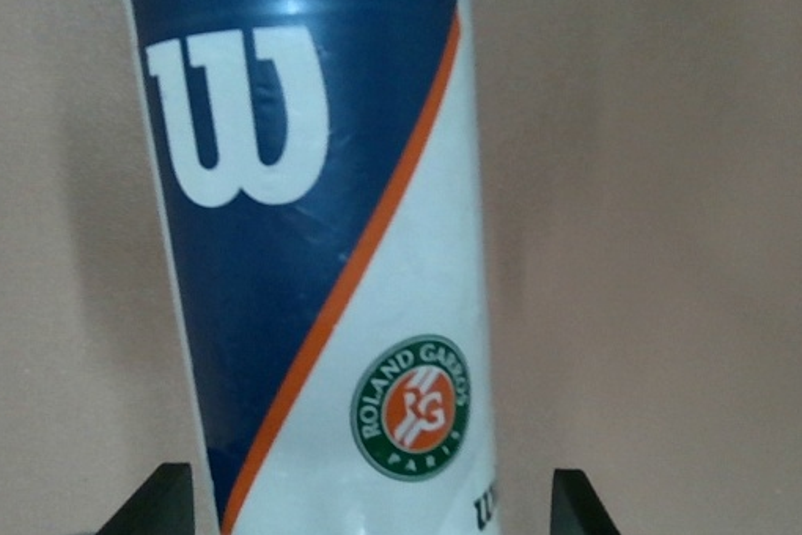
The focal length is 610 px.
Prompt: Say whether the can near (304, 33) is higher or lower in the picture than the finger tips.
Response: In the picture, the can near (304, 33) appears higher than the finger tips.

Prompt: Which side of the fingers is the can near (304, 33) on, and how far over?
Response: Probably 8 mm to the left.

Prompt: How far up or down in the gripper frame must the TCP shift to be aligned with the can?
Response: That's 108 mm up, gripper frame.

